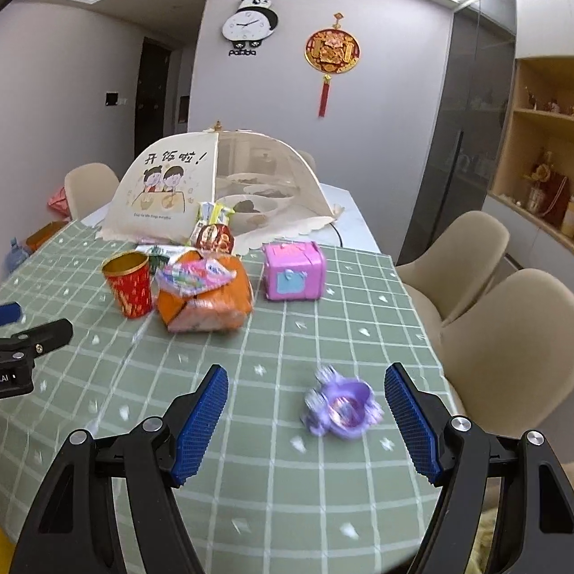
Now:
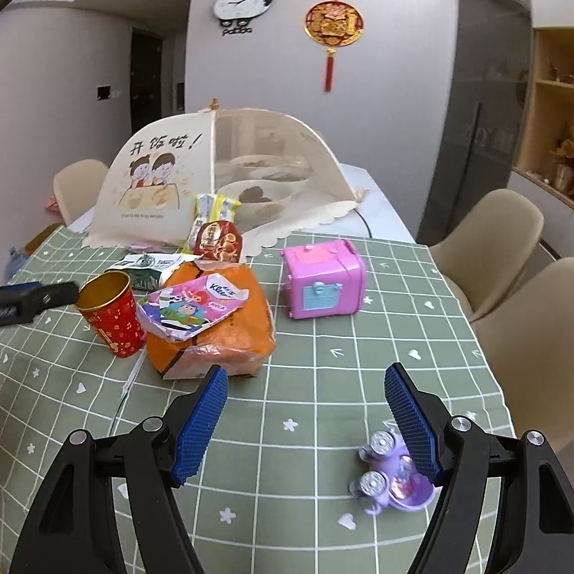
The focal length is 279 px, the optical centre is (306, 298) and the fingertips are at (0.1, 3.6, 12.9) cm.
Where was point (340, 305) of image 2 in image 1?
[305, 290]
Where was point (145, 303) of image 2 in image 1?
[161, 270]
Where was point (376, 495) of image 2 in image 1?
[319, 415]
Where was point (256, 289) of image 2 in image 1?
[242, 272]
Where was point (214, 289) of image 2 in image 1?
[211, 269]
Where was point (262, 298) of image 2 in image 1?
[246, 278]
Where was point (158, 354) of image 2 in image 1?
[166, 307]
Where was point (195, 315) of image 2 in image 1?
[197, 282]
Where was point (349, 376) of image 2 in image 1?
[308, 341]
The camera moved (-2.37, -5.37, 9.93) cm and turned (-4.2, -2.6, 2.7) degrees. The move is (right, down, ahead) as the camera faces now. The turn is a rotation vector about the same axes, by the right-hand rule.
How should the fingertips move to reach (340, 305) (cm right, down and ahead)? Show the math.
In image 1: (305, 290)
Lens distortion: small
Without the rotation = (305, 290) rotated by (4.2, 2.6, -2.7) degrees = (317, 269)
Shift in y = 269 - 305 = -36 px
Pixels from centre = 269 - 298 = -29 px
Depth = (focal length * move down - pixels from centre * move ahead) / shift = (279 * (-5.37) - (-29) * 9.93) / (-36) = (-1498.23 - (-287.97)) / (-36) = -1210.26 / (-36) = 33.6 cm
Right of the camera = (x - centre x) * depth / focal length = (340 - 306) * 33.6 / 279 = 4.1 cm
Down from the camera = (y - centre y) * depth / focal length = (305 - 298) * 33.6 / 279 = 0.8 cm
Offset = (right, down, depth) - fingertips = (4.1, 0.8, 33.6) - (0.1, 3.6, 12.9) = (4.0, -2.8, 20.7) cm
Is that point where the fingertips would close? no
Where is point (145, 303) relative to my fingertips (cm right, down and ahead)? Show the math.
In image 1: (161, 270)
Lens distortion: too large to triangulate
Depth by eye ~ 22.3 cm
Right of the camera ~ -14.7 cm
Down from the camera ~ 0.5 cm
Offset = (right, down, depth) - fingertips = (-14.7, 0.5, 22.3) - (0.1, 3.6, 12.9) = (-14.8, -3.1, 9.4) cm
Is that point where the fingertips would close? no
